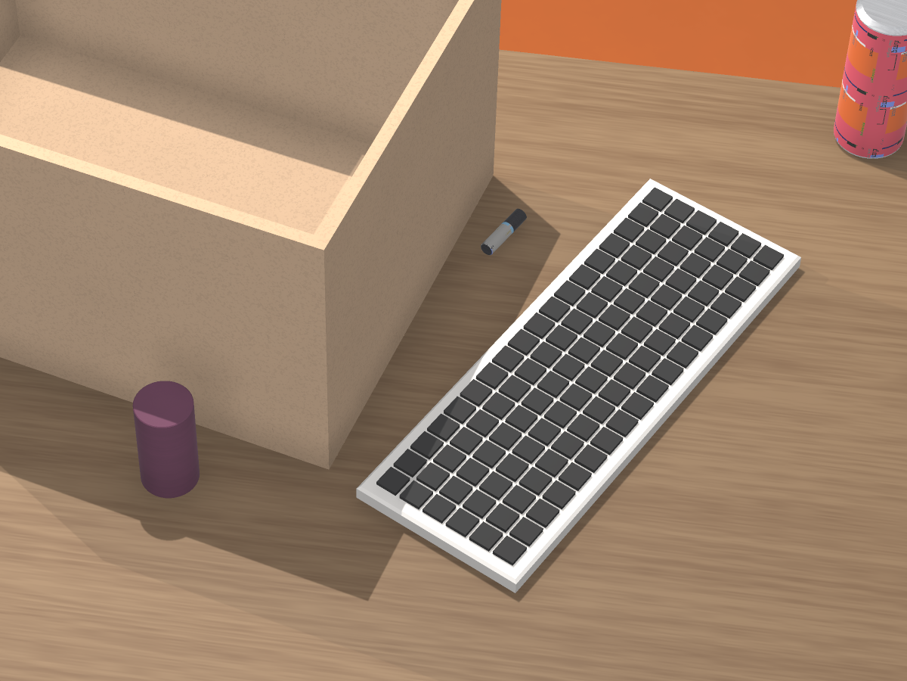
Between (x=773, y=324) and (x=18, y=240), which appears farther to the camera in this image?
(x=773, y=324)

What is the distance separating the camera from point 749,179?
78.94 inches

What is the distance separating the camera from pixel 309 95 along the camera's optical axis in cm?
200.4

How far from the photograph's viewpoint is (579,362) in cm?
186.4

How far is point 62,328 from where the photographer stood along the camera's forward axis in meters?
1.824

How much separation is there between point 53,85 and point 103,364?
30.7cm

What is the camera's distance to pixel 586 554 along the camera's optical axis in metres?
1.779

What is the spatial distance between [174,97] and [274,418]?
35.0 cm

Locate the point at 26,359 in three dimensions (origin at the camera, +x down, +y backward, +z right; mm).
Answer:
(13, -1868, -296)

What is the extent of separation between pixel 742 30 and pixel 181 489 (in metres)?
1.790

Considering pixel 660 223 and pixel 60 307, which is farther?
pixel 660 223

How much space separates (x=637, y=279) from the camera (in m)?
1.915

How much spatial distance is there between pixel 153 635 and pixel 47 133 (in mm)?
462

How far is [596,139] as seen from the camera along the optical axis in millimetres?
2029

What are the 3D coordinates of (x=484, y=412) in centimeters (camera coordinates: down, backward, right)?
(4.9, -183.4, 2.1)

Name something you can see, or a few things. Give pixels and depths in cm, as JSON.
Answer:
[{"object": "keyboard", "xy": [578, 384], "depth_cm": 185.5}, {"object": "battery", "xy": [503, 231], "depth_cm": 195.2}]

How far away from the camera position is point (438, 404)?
1841 millimetres
